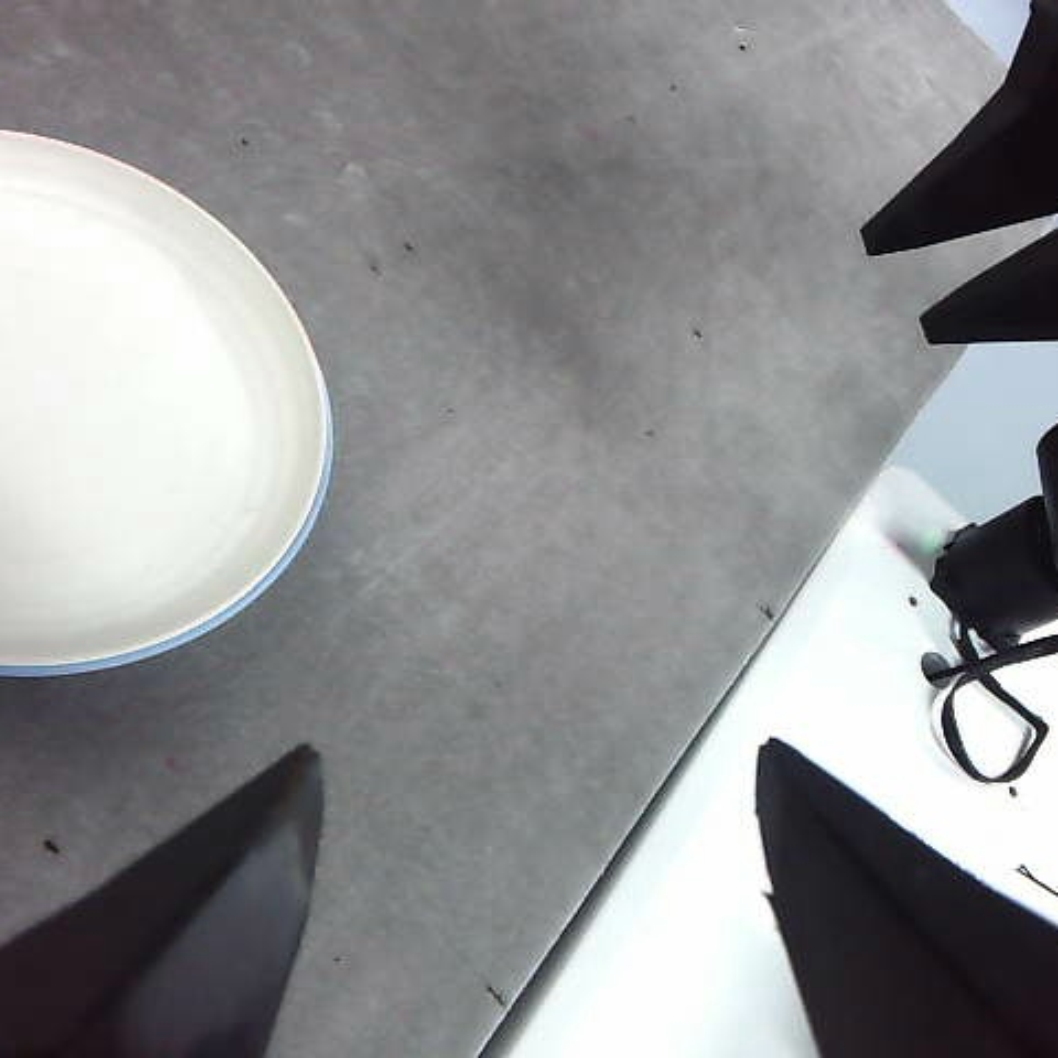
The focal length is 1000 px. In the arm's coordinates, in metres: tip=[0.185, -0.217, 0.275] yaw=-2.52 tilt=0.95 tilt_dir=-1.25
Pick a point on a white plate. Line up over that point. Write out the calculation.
White plate: at (78, 413)
Going straight down, the gripper lands at: (251, 992)
Offset right in the image ≈ -0.089 m
Offset up in the image ≈ 0.169 m
Image right, in the arm's axes = (cos(yaw), sin(yaw)) = (cos(-2.52), sin(-2.52)) = (-0.813, -0.582)
Image up, in the arm's axes = (-sin(yaw), cos(yaw)) = (0.582, -0.813)
Move = offset right × image right + offset up × image up = -0.089 × (-0.813, -0.582) + 0.169 × (0.582, -0.813) = (0.171, -0.086) m
Goal = tip + move = (0.185, -0.217) + (0.171, -0.086) = (0.356, -0.303) m
Distance to move = √(0.171² + (-0.086)²) = 0.191 m
Lined up before moving (within 0.02 m)? 0.191 ≥ 0.02, so no
